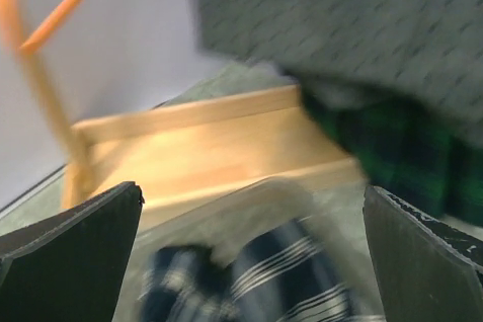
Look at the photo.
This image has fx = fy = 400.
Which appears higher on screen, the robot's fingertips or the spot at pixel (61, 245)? The robot's fingertips.
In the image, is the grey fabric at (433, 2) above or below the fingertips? Above.
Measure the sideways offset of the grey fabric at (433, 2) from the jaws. Right by 13 cm.
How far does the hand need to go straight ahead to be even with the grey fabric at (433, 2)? 20 cm.
